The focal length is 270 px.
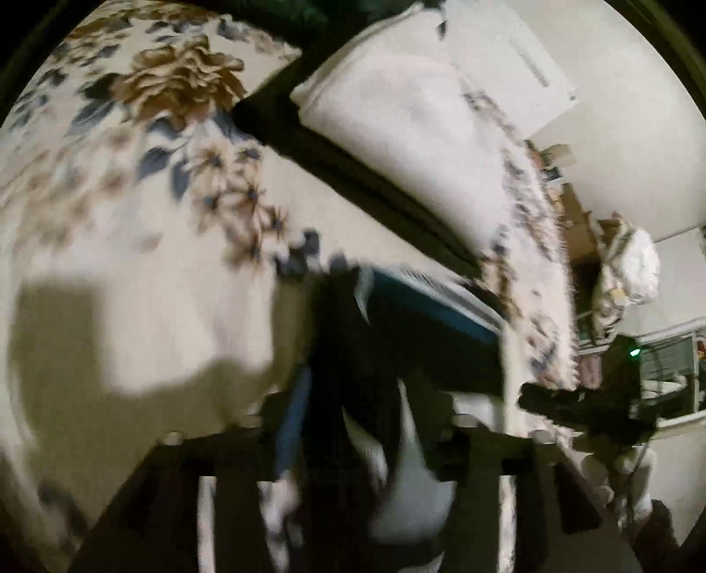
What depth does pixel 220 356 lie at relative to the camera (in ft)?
0.479

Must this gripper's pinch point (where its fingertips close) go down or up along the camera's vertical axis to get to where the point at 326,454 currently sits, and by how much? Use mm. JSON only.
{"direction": "down", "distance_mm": 62}

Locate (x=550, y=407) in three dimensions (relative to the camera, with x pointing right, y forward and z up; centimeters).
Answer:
(25.7, 26.1, -14.2)

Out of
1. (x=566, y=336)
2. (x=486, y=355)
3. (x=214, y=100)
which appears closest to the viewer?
(x=214, y=100)

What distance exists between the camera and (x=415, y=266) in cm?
26.5

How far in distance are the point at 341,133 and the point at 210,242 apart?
132 millimetres

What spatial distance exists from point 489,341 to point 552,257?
53.1 centimetres

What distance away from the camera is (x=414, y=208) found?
24.7 cm

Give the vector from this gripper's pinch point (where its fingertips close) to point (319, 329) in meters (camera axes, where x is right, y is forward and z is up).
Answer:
(-0.023, 0.054, 0.013)

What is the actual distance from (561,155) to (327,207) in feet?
5.663

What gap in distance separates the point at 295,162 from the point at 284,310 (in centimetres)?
12.9

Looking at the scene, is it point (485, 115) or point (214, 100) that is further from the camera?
point (485, 115)

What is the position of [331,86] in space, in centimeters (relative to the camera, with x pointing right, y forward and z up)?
(-1.8, 16.6, 16.9)

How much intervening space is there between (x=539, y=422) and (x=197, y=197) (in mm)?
573

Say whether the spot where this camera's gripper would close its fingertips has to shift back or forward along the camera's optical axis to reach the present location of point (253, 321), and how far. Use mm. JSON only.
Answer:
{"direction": "forward", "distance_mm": 33}

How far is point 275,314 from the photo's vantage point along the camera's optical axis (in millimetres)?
173

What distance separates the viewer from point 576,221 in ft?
4.028

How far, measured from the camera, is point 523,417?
32.2cm

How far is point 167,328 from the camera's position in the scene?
0.131 metres

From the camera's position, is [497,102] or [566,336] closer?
[566,336]

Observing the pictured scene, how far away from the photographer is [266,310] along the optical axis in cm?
17.0

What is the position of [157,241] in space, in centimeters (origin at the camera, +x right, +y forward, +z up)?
(-12.3, 13.5, 3.5)

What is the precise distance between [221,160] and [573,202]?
1.974m

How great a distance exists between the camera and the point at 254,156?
186 millimetres

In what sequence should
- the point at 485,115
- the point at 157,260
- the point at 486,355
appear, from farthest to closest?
the point at 485,115, the point at 486,355, the point at 157,260

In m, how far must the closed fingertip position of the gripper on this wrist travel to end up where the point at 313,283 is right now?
0.084
